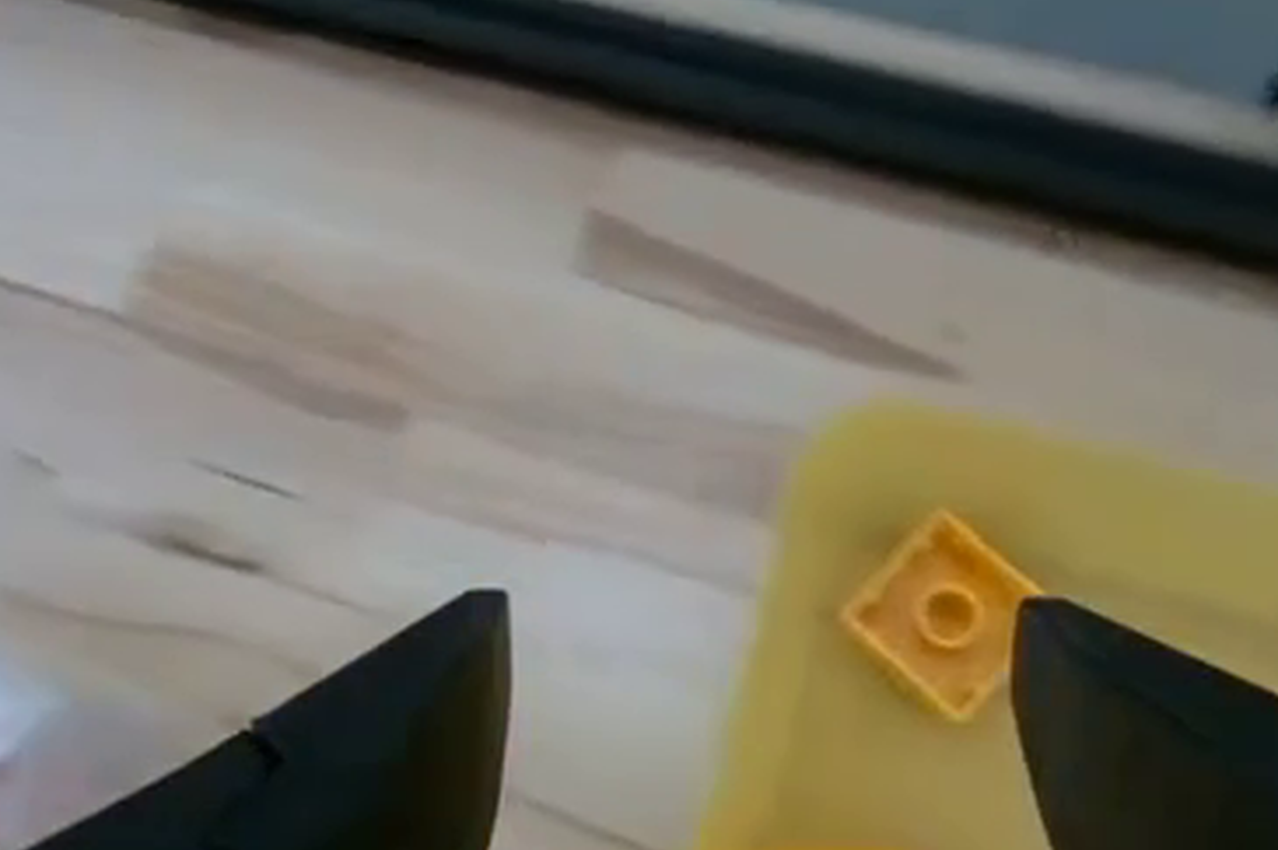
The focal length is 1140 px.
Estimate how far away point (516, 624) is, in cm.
27.0
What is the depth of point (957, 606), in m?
0.251
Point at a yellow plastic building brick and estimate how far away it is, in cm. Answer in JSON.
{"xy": [943, 596], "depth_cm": 25.1}
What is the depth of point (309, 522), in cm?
28.4
